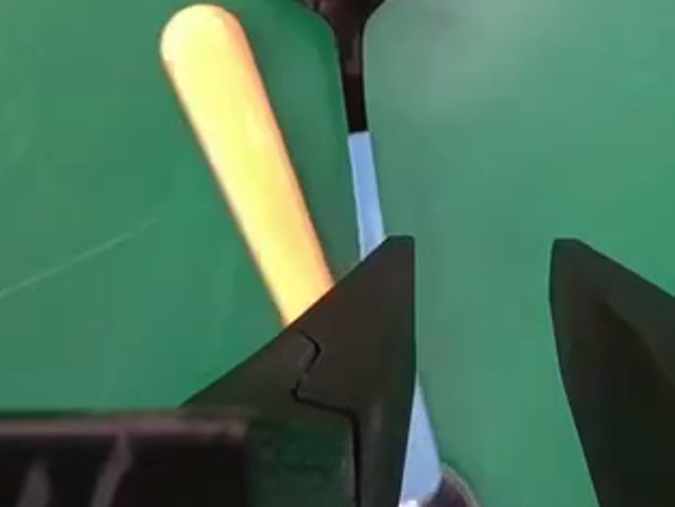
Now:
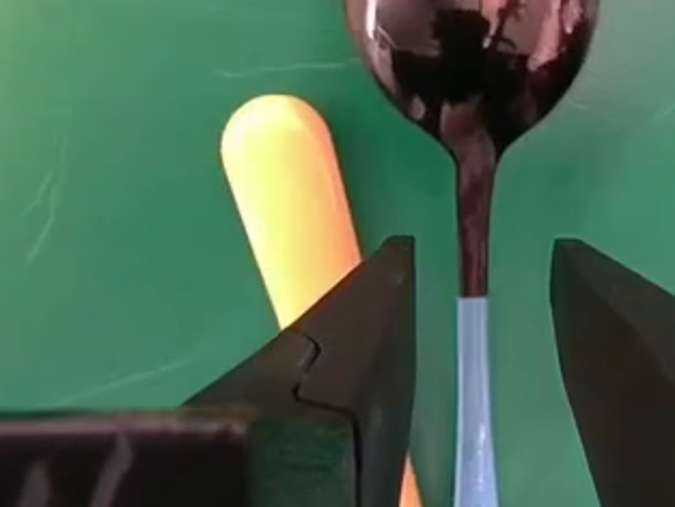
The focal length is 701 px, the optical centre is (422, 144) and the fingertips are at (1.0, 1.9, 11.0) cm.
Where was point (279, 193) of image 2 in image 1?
[208, 73]
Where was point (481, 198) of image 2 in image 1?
[355, 56]
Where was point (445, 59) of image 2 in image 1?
out of view
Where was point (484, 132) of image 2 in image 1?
[350, 13]
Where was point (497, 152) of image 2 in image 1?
[361, 23]
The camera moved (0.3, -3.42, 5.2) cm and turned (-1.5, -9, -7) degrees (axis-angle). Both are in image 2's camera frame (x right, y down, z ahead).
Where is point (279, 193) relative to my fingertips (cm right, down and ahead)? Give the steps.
Match in image 1: (208, 73)
Lens distortion: small
With the camera's turn undone = (208, 73) rotated by (1.5, 9, 7) degrees = (334, 39)
Disparity in y = 39 − 193 = -154 px
Pixels from centre = 39 − 144 = -105 px
Depth = (focal length × move down − pixels from centre × move ahead) ÷ disparity = (701 × (-3.42) − (-105) × 5.2) ÷ (-154) = (-2397.42 − (-546)) ÷ (-154) = -1851.42 ÷ (-154) = 12.0 cm
Right of the camera = (x − centre x) × depth ÷ focal length = (279 − 422) × 12.0 ÷ 701 = -2.4 cm
Down from the camera = (y − centre y) × depth ÷ focal length = (193 − 144) × 12.0 ÷ 701 = 0.8 cm
Offset = (right, down, depth) − fingertips = (-2.4, 0.8, 12.0) − (1.0, 1.9, 11.0) = (-3.4, -1.1, 1.0) cm
Between the fingers? maybe
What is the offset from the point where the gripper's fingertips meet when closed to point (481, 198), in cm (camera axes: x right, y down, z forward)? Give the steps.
Match in image 1: (355, 56)
Lens distortion: small
With the camera's turn undone = (355, 56) rotated by (1.5, 9, 7) degrees = (477, 37)
Disparity in y = 37 − 198 = -161 px
Pixels from centre = 37 − 144 = -107 px
Depth = (focal length × move down − pixels from centre × move ahead) ÷ disparity = (701 × (-3.42) − (-107) × 5.2) ÷ (-161) = (-2397.42 − (-556.4)) ÷ (-161) = -1841.02 ÷ (-161) = 11.4 cm
Right of the camera = (x − centre x) × depth ÷ focal length = (481 − 422) × 11.4 ÷ 701 = 1.0 cm
Down from the camera = (y − centre y) × depth ÷ focal length = (198 − 144) × 11.4 ÷ 701 = 0.9 cm
Offset = (right, down, depth) − fingertips = (1.0, 0.9, 11.4) − (1.0, 1.9, 11.0) = (0.0, -1.0, 0.4) cm
Between the fingers? maybe
